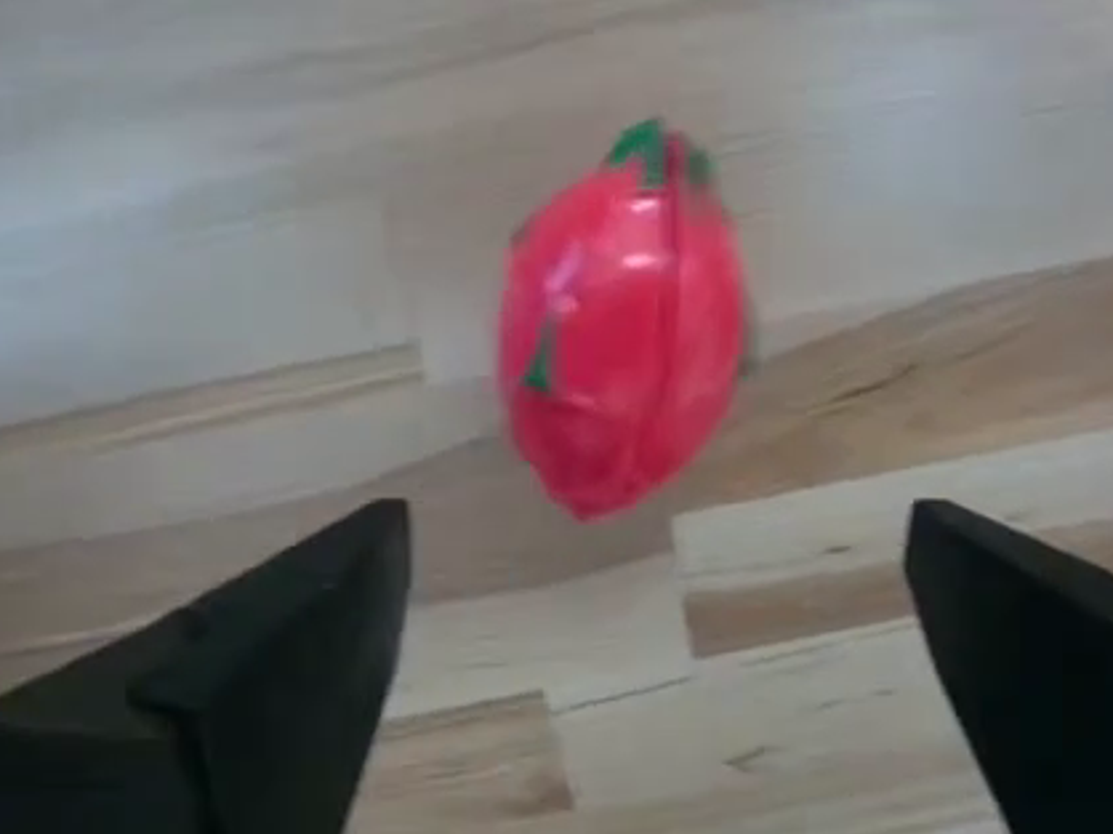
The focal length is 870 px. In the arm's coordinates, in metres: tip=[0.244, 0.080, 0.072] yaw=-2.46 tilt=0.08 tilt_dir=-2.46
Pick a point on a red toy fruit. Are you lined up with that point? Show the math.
Red toy fruit: pixel (621, 315)
Spot straight below the gripper: (638, 414)
Gap right in the picture ≈ -0.003 m
Gap up in the picture ≈ 0.018 m
Picture right, in the arm's axes = (cos(yaw), sin(yaw)) = (cos(-2.46), sin(-2.46)) = (-0.777, -0.630)
Picture up, in the arm's axes = (-sin(yaw), cos(yaw)) = (0.630, -0.777)
Move = gap right · picture right + gap up · picture up = -0.003 · (-0.777, -0.630) + 0.018 · (0.630, -0.777) = (0.014, -0.012) m
Goal = tip + move = (0.244, 0.080) + (0.014, -0.012) = (0.258, 0.068) m
Distance to move = √(0.014² + (-0.012)²) = 0.018 m
Lined up (within 0.02 m)? 0.018 < 0.02, so yes
